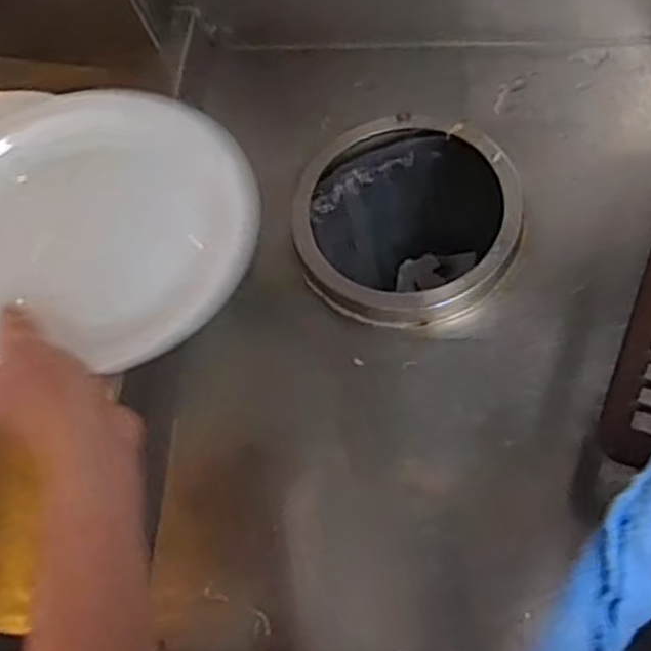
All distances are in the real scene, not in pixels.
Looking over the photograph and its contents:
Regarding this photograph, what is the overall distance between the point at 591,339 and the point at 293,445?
0.332m

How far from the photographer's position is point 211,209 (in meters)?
0.577

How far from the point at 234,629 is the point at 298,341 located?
1.027 feet

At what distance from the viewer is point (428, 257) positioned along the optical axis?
1.146 metres

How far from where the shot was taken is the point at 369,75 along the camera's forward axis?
2.925 ft

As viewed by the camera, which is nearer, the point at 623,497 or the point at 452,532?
the point at 623,497

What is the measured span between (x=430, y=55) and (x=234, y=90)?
21.8 cm

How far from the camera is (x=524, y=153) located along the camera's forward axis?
781 millimetres

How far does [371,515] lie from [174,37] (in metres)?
0.540

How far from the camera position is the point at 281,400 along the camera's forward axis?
0.850m

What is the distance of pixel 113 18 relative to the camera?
0.817 metres

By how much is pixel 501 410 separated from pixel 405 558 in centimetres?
15.1

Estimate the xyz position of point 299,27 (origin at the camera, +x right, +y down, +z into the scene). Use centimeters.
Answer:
(-2.0, -32.5, 89.7)

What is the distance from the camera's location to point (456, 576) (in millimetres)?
640

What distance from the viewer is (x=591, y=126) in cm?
77.8

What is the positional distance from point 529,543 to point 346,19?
59.5cm

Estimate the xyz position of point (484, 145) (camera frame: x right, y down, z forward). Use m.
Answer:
(0.158, -0.175, 0.757)

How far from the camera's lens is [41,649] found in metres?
0.438

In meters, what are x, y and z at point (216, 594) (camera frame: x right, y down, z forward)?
(-0.082, 0.218, 0.650)
